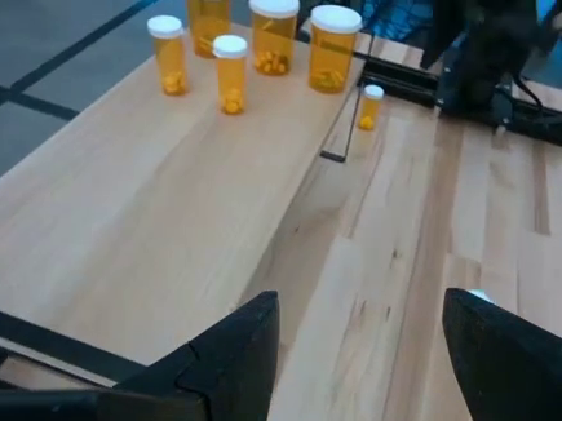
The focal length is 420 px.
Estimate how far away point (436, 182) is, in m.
0.58
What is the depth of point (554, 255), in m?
0.52
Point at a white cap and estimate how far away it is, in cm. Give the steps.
Location: (337, 25)
Endpoints: (310, 19), (361, 19)
Apparent size = 361 - 310 = 51 px
Actual size ≈ 4.6 cm
Distance = focal length × actual size / apparent size = 420 × 4.6 / 51 = 37.9 cm
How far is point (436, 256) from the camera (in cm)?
49.6
